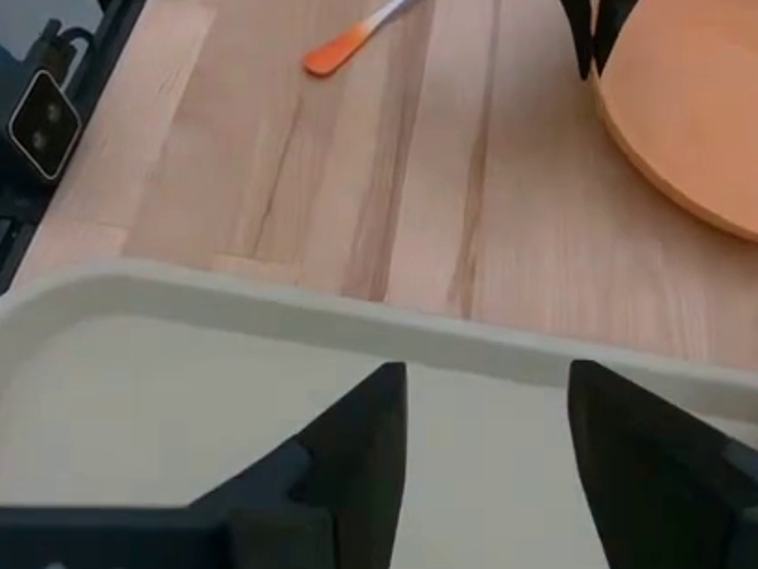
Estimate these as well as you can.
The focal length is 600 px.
Q1. How far is the fork at pixel (370, 30) from the fingertips, broken down into sideways, up-down and forward-back, in inches? Roughly is fine. Spell it out.
A1. Left by two inches, up by three inches and forward by thirteen inches

